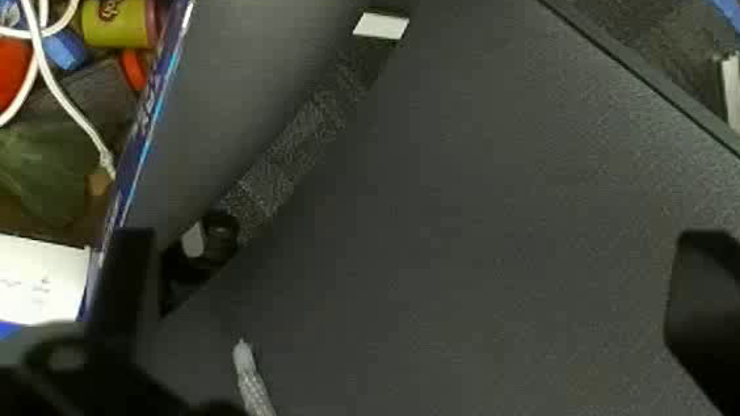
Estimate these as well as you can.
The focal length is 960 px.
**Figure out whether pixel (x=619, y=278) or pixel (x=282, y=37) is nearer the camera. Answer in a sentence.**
Comparing how far pixel (x=282, y=37) and pixel (x=619, y=278) are from the camera, the nearer is pixel (x=619, y=278).

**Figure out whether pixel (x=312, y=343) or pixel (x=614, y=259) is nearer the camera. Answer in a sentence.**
Comparing how far pixel (x=614, y=259) and pixel (x=312, y=343) are from the camera, the nearer is pixel (x=614, y=259).

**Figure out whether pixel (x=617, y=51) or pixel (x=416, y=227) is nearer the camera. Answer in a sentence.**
Comparing how far pixel (x=416, y=227) and pixel (x=617, y=51) are from the camera, the nearer is pixel (x=617, y=51).

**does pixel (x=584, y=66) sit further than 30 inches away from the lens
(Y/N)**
N

